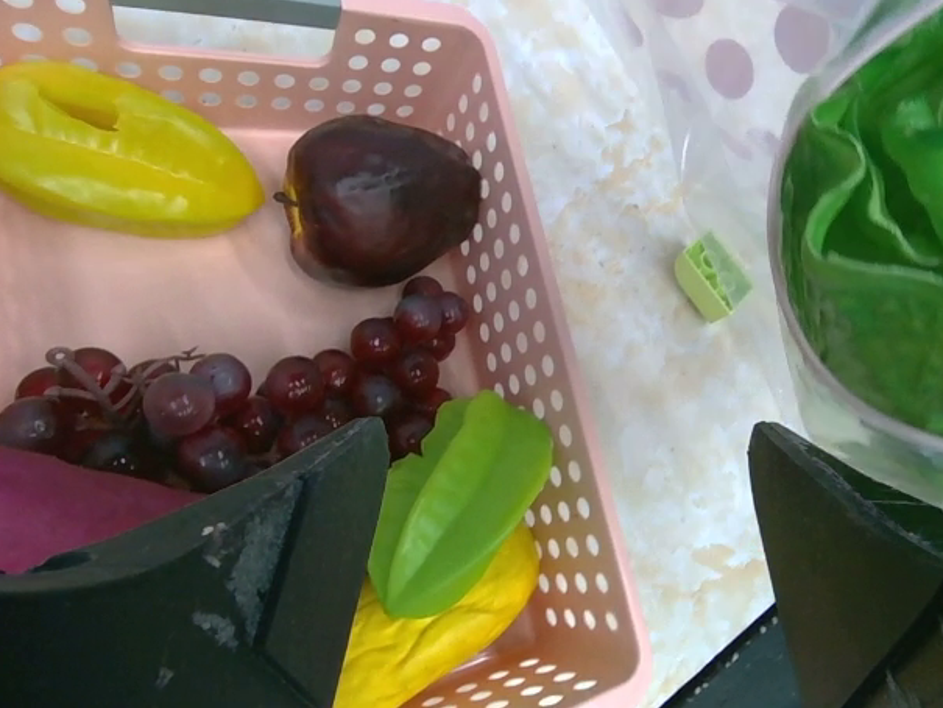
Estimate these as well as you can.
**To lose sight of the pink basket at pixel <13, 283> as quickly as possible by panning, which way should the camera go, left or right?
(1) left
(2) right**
(2) right

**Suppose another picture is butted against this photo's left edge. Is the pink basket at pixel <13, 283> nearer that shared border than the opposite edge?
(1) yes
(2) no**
(1) yes

